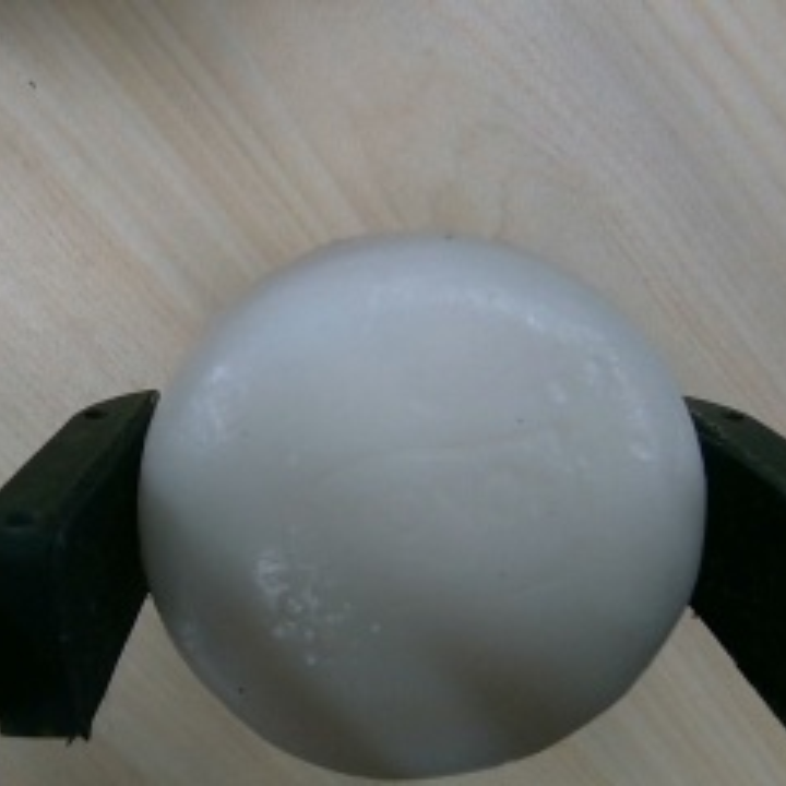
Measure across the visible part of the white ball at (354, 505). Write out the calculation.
Physical size ≈ 6.2 cm
Edge pixels: (142, 505), (702, 505)
Size in pixels = 702 − 142 = 560 px
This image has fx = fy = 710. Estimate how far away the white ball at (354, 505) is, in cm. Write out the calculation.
Depth = focal length × physical size / size in pixels = 710 × 6.2 / 560 = 7.9 cm
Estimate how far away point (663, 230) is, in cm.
15.0
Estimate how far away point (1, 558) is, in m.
0.07
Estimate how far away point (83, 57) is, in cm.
13.9
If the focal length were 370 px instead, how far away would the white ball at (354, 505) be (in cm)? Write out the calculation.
Depth = focal length × physical size / size in pixels = 370 × 6.2 / 560 = 4.1 cm
